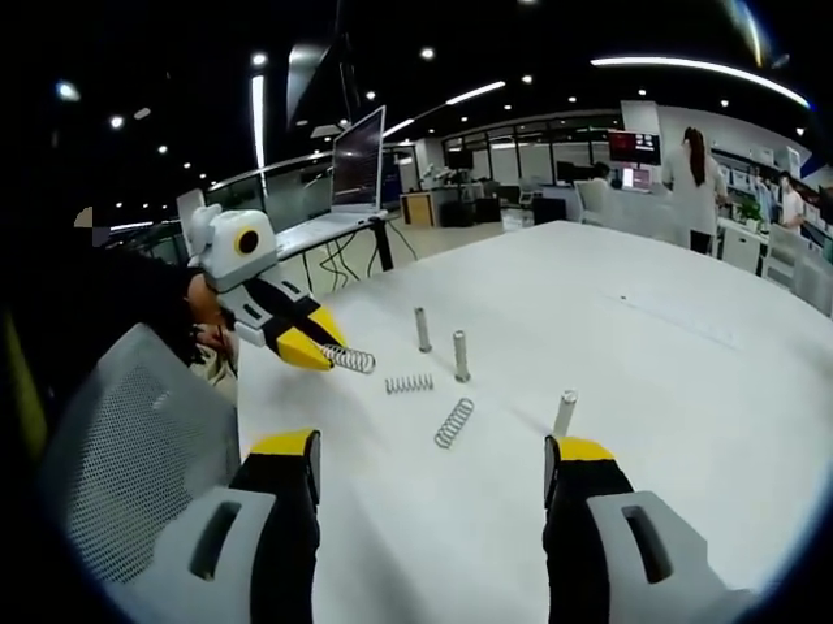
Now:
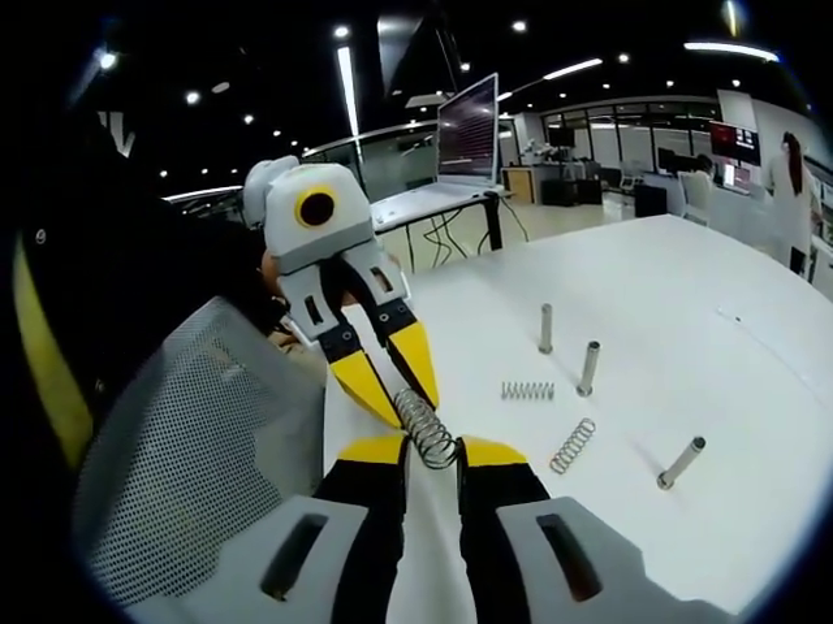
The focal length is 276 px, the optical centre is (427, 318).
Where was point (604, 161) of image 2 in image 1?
[503, 180]
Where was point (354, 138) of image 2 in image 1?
[260, 170]
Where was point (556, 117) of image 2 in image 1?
[457, 141]
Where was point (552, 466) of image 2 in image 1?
[437, 441]
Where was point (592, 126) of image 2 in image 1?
[492, 147]
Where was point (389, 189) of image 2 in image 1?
[292, 221]
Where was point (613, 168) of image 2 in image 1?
[512, 185]
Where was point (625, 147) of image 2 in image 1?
[524, 164]
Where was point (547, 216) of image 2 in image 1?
[444, 237]
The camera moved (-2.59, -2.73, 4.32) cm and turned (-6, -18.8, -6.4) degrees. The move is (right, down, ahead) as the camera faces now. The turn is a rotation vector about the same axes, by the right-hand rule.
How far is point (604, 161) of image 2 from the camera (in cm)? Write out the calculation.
Match in image 1: (503, 180)
Lens distortion: too large to triangulate
Estimated depth ≈ 418.0 cm
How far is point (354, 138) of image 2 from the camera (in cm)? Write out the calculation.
Match in image 1: (260, 170)
Lens distortion: too large to triangulate
Estimated depth ≈ 477.0 cm
